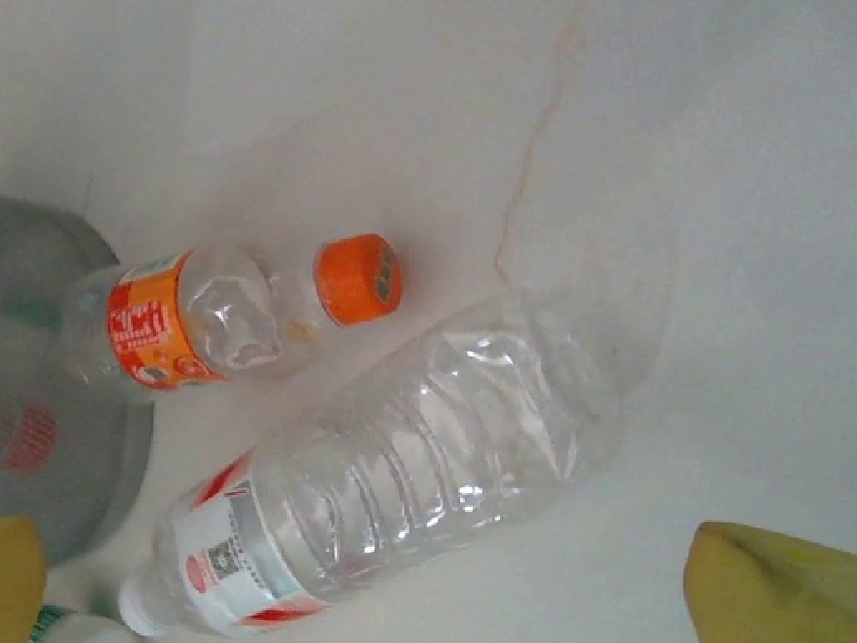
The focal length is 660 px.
- In gripper-forward terms, how far away is the orange-capped bottle seen at (228, 313) from the tips?
- 0.141 m
- How far to the left or right of where the gripper is pointing is the orange-capped bottle seen at (228, 313)?
- 0.048 m left
